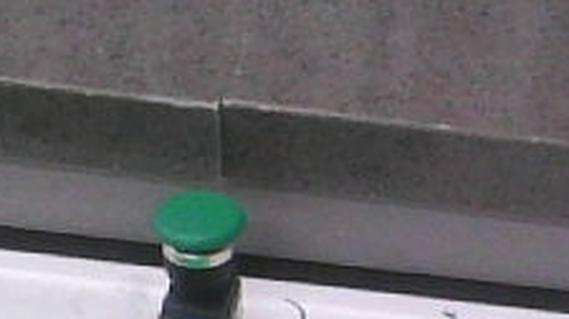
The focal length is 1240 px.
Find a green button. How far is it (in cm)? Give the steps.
Position in the image: (201, 224)
Endpoints: (155, 221), (246, 221)
Apparent size = 246 - 155 = 91 px
Physical size: about 3.6 cm
Distance = focal length * physical size / apparent size = 1240 * 3.6 / 91 = 49.1 cm
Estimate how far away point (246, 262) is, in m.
0.604
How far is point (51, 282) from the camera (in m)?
0.583
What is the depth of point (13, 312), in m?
0.564
